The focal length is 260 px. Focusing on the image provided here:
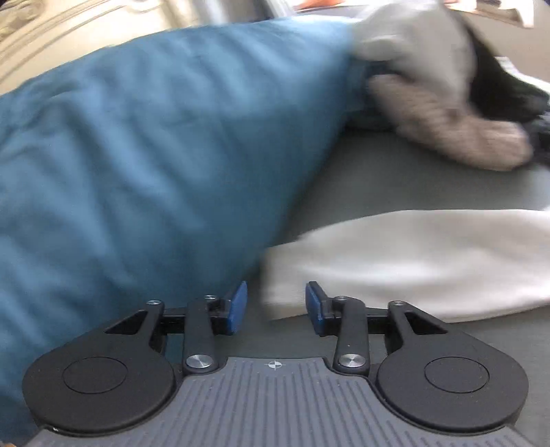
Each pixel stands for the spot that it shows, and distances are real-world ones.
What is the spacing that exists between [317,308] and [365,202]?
0.787 ft

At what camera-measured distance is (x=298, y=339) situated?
0.801ft

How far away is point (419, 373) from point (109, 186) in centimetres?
20.9

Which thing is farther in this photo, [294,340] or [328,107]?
[328,107]

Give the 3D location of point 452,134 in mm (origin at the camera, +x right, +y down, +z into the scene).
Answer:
(230, -125, 262)

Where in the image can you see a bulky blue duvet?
(138, 155)

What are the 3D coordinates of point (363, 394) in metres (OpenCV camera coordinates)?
(0.021, 0.039, 0.050)

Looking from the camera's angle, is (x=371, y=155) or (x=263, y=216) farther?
(x=371, y=155)

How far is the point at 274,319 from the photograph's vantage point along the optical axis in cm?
26.3

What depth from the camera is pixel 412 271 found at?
243 mm

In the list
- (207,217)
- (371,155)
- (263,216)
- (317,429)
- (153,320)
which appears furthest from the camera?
(371,155)

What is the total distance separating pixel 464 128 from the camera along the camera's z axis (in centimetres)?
26.6

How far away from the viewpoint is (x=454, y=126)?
26.5 cm

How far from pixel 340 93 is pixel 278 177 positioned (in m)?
0.188

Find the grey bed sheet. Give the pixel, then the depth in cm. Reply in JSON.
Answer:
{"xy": [395, 179], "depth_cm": 32.1}

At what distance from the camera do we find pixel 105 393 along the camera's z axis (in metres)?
0.042

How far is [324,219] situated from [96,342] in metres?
0.288

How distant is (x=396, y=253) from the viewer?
25.9 centimetres

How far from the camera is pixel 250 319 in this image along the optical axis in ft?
0.883
